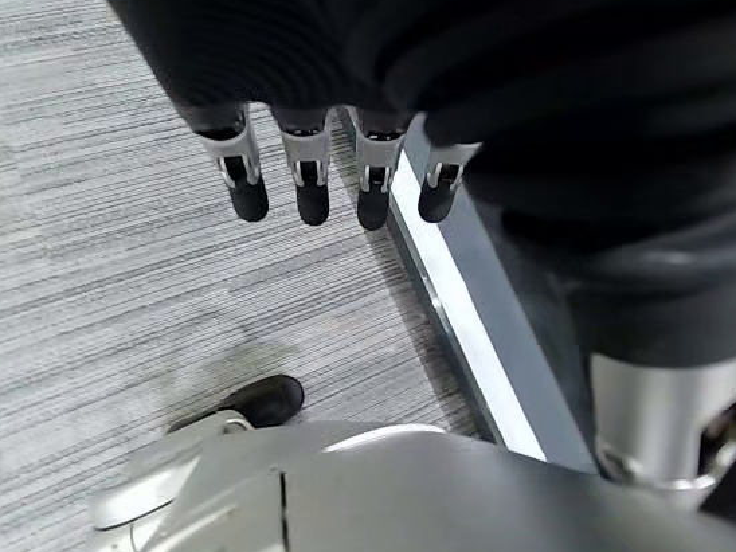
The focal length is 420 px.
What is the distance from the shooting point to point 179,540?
14.0 centimetres

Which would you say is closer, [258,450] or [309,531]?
[309,531]

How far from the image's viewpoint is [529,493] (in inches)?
4.14

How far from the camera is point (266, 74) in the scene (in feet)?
0.261

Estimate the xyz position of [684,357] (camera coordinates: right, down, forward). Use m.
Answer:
(0.068, 0.018, 0.089)

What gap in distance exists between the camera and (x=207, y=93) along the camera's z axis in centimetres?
8.7

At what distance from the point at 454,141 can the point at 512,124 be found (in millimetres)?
13

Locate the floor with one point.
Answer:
(97, 255)

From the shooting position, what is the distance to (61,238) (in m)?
0.569

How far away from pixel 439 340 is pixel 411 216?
19.2 cm

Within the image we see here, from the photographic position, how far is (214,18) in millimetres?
67

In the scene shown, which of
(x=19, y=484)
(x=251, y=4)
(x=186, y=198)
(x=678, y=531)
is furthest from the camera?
(x=186, y=198)

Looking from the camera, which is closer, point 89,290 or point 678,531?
point 678,531

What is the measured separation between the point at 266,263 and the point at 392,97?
22.74 inches

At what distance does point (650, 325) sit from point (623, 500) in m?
0.045

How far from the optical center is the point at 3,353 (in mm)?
516

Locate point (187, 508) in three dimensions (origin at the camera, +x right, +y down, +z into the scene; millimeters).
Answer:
(-80, 103, 180)

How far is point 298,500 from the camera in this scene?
135mm
